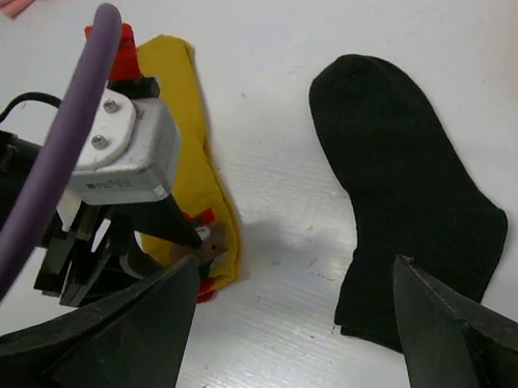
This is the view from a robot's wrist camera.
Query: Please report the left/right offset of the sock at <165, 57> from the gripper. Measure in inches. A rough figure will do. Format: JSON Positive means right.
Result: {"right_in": -6}
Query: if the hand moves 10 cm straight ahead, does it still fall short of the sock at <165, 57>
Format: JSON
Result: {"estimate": true}
